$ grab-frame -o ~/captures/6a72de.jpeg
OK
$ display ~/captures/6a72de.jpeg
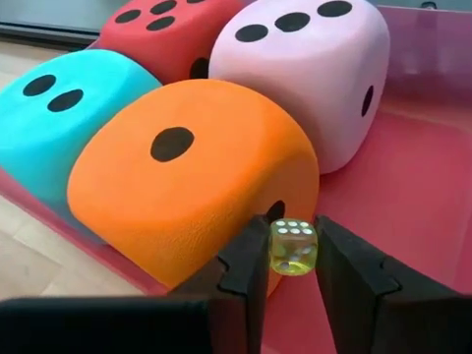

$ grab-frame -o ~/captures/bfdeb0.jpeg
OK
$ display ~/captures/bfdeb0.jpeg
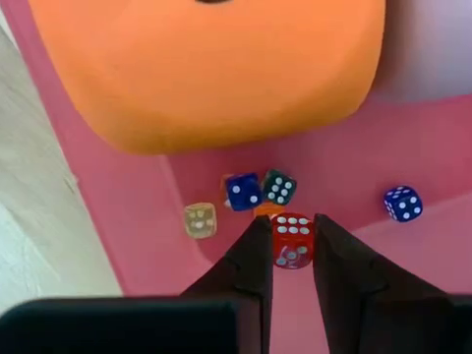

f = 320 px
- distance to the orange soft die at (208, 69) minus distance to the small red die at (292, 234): -3 cm.
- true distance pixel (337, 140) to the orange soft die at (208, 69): 11 cm.
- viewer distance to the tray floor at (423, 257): 17 cm.
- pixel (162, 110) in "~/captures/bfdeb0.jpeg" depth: 7 cm.
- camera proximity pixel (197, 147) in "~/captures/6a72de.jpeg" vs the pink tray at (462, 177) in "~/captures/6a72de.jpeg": Pixel (197, 147) in "~/captures/6a72de.jpeg".
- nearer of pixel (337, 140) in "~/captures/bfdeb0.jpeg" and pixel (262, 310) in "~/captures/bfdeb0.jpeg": Pixel (262, 310) in "~/captures/bfdeb0.jpeg".
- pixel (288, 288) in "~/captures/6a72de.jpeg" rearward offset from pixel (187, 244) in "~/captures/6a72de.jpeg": 6 cm.
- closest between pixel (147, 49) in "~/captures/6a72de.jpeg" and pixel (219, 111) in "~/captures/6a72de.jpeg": Pixel (219, 111) in "~/captures/6a72de.jpeg".
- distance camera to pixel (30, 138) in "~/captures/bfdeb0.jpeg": 15 cm.
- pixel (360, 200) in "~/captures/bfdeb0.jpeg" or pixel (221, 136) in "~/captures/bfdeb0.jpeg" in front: Pixel (221, 136) in "~/captures/bfdeb0.jpeg".
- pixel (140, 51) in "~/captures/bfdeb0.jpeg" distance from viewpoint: 7 cm.
